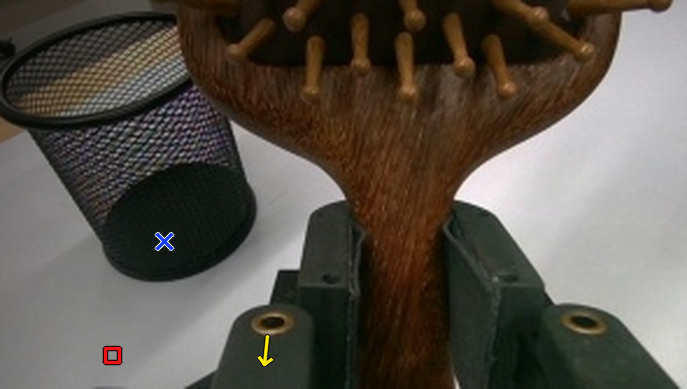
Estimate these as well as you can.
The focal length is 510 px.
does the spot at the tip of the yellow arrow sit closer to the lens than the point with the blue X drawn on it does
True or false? true
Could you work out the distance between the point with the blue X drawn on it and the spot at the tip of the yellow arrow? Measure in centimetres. 18.7
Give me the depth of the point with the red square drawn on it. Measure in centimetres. 22.0
